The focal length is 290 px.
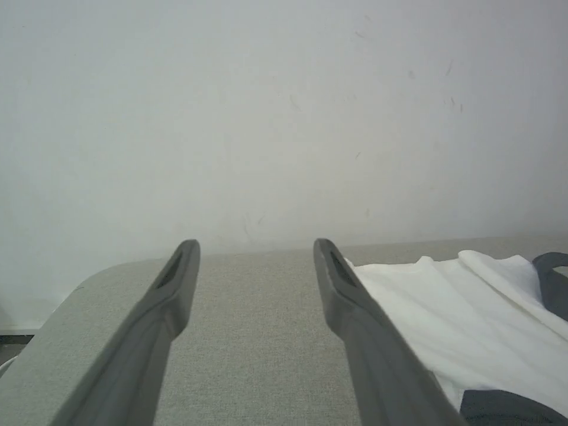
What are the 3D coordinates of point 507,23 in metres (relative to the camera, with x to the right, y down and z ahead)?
(0.350, -0.297, 0.447)

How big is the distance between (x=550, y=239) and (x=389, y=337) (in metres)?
0.569

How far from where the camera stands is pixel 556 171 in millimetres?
583

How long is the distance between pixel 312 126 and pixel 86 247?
583 millimetres

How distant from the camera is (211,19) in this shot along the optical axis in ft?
1.410

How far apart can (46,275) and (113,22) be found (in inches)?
24.86

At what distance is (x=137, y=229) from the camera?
2.063ft

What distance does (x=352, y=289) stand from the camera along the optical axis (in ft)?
0.257

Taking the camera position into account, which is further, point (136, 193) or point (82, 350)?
point (136, 193)

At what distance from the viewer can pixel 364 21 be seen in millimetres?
440

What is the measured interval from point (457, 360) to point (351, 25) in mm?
462

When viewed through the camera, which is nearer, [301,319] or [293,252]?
[301,319]

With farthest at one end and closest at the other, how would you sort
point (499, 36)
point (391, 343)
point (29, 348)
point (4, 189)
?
point (4, 189)
point (499, 36)
point (29, 348)
point (391, 343)

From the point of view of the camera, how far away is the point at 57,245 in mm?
647

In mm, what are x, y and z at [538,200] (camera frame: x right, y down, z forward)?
(531, -25, 617)

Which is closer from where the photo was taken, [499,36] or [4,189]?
[499,36]

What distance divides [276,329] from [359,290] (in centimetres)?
28.3

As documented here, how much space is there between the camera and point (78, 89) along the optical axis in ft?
1.553

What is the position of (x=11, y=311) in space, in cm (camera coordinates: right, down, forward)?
(-77.4, 28.2, 76.0)

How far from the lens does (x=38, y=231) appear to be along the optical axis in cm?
62.3

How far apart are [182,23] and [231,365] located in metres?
0.484

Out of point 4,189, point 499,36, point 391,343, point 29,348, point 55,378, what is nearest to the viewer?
point 391,343

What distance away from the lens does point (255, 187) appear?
58.3 centimetres
